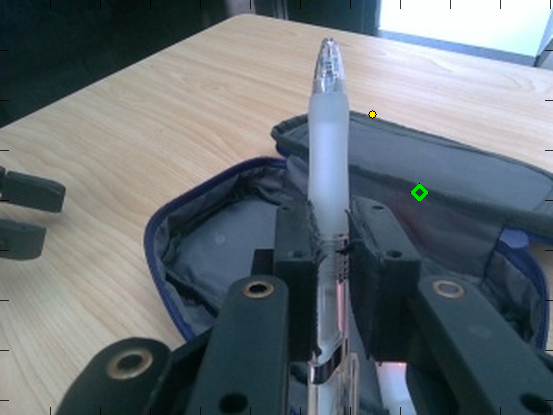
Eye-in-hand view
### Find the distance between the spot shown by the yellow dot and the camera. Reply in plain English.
The spot shown by the yellow dot has a depth from the camera of 355 millimeters.

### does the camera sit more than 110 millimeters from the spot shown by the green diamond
Yes.

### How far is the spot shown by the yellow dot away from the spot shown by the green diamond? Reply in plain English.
The spot shown by the yellow dot and the spot shown by the green diamond are 158 millimeters apart.

